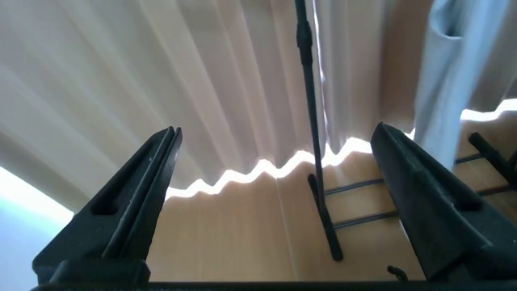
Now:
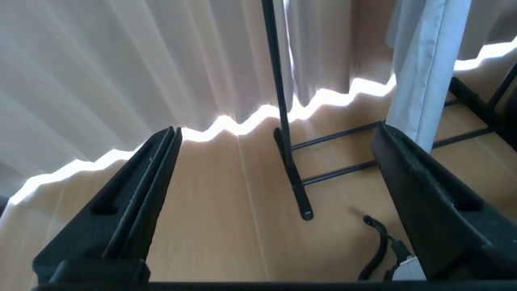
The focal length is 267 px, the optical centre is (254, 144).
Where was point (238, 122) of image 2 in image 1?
[277, 167]
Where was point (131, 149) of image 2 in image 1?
[183, 187]
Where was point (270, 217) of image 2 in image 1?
[305, 256]
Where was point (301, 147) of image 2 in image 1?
[333, 193]
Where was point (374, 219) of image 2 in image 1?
[396, 268]
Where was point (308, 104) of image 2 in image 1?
[339, 152]
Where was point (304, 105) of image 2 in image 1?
[336, 153]
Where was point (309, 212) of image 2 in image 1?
[339, 253]
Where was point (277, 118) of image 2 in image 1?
[311, 162]
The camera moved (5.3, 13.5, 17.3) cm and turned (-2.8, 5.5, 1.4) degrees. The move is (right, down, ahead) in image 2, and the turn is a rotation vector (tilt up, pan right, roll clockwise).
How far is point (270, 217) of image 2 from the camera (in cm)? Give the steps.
In image 1: (305, 256)
Lens distortion: small
Without the rotation = (305, 256) rotated by (2.8, -5.5, -1.4) degrees = (281, 239)
Disparity in y = 239 - 217 = 22 px
Pixels from centre = 239 - 144 = 95 px
Depth = (focal length * move down - pixels from centre * move ahead) / disparity = (267 * 13.5 - 95 * 17.3) / 22 = (3604.5 - 1643.5) / 22 = 1961 / 22 = 89.1 cm
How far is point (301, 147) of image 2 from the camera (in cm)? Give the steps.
In image 1: (333, 193)
Lens distortion: small
Without the rotation = (333, 193) rotated by (2.8, -5.5, -1.4) degrees = (306, 177)
Disparity in y = 177 - 147 = 30 px
Pixels from centre = 177 - 144 = 33 px
Depth = (focal length * move down - pixels from centre * move ahead) / disparity = (267 * 13.5 - 33 * 17.3) / 30 = (3604.5 - 570.9) / 30 = 3033.6 / 30 = 101.1 cm
